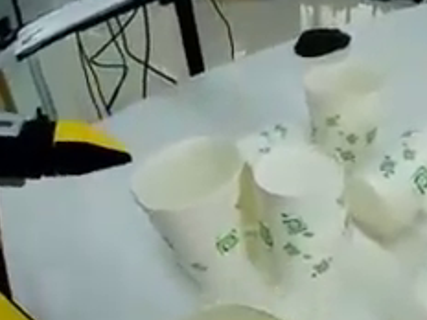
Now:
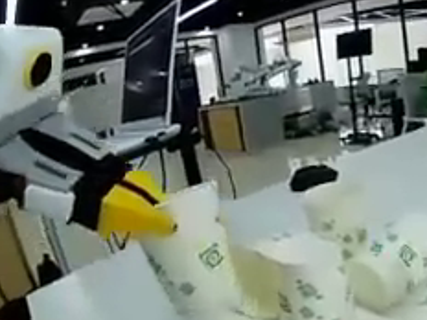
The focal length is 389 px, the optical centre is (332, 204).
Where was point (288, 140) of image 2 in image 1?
out of view
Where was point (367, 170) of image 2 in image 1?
[383, 49]
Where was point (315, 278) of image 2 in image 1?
[305, 212]
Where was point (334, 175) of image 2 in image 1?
[345, 41]
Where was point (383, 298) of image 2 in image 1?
[388, 225]
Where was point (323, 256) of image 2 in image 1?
[318, 182]
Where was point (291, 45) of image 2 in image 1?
out of view
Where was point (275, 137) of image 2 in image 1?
out of view
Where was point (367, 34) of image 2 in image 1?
out of view
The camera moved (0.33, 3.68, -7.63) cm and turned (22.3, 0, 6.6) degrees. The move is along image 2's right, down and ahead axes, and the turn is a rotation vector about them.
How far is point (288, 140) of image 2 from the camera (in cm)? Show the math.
Same point in image 1: out of view, so can't triangulate
Estimated depth ≈ 525.3 cm
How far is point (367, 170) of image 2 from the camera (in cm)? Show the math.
Same point in image 1: (383, 49)
Lens distortion: too large to triangulate
Estimated depth ≈ 81.0 cm
